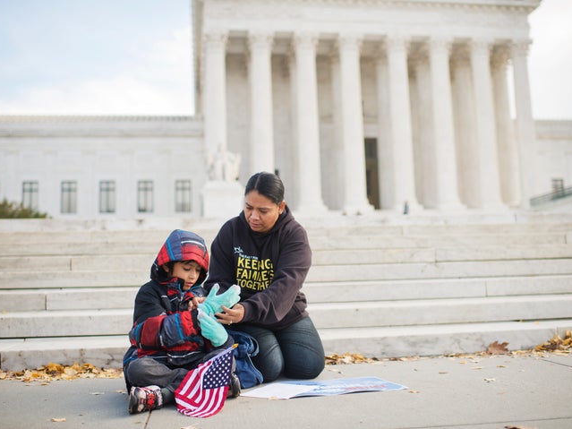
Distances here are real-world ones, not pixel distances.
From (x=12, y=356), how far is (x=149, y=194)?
3617 cm

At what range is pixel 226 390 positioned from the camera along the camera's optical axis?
4663 mm

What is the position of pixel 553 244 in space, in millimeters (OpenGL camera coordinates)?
(5747, -635, -10944)

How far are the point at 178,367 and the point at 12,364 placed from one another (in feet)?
8.03

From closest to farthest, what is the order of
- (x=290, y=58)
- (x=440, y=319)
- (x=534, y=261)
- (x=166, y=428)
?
(x=166, y=428)
(x=440, y=319)
(x=534, y=261)
(x=290, y=58)

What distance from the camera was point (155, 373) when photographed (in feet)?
15.2

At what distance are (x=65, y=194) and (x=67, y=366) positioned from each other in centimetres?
3813

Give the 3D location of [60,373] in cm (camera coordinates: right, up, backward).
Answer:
(-258, -183, -586)

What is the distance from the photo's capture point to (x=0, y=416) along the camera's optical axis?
4.24 m

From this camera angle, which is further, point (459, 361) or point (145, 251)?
point (145, 251)

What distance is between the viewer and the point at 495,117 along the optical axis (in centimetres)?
4033

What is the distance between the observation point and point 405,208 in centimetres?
3309

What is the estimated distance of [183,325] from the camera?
4.57 metres

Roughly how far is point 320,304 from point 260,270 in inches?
104

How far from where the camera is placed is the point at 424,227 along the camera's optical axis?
1388 centimetres

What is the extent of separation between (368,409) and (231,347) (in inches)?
56.5

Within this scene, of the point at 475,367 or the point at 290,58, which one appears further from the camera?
the point at 290,58

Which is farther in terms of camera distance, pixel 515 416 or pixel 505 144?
pixel 505 144

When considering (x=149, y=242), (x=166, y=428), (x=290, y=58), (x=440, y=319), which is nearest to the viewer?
(x=166, y=428)

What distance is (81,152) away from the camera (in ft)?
135

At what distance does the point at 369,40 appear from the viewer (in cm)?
3726

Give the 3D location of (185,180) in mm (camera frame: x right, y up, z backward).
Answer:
(-8120, 2754, -41411)

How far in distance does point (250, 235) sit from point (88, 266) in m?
5.06
